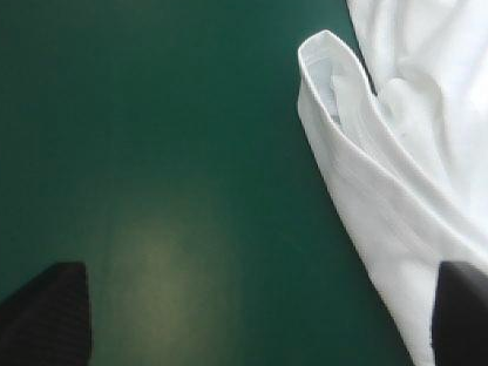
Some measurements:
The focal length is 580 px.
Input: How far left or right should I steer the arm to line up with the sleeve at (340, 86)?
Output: 0.044 m to the right
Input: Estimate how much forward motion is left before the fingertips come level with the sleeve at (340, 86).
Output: 0.202 m
